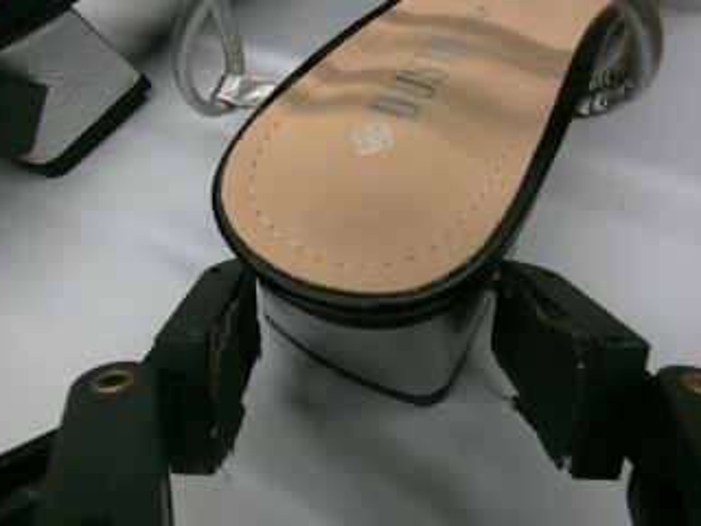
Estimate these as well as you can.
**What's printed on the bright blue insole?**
Insole is tan, not blue; it has lettering and a flower-like logo

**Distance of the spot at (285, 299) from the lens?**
About 0.073 metres.

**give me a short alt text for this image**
Black gripper fingers on either side of a silver-heeled sandal on a white surface.

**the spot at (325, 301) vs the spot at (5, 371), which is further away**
The spot at (5, 371) is farther.

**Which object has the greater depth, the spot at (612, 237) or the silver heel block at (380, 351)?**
It would be the spot at (612, 237).

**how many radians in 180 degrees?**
Pi, about 3.14

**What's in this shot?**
A sandal with a tan insole and a silver block heel sits between two black gripper fingers on a white surface, with part of a similar silver and black item at the upper left.

